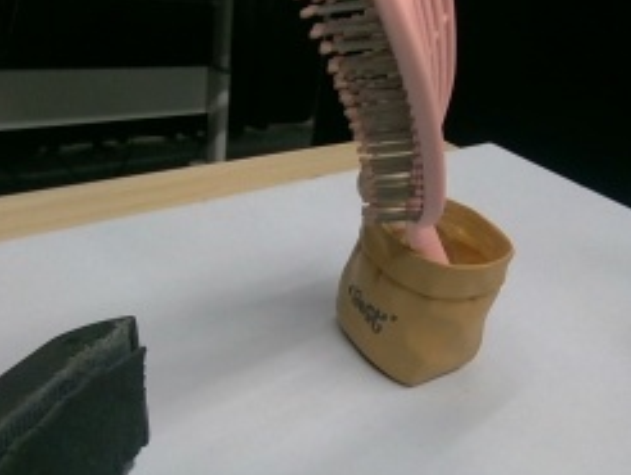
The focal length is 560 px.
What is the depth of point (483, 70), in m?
1.280
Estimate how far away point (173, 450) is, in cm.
23.5
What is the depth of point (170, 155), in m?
1.996
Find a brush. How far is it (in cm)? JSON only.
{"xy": [401, 109], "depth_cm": 16.8}
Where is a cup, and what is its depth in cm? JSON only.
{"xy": [427, 301], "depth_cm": 26.3}
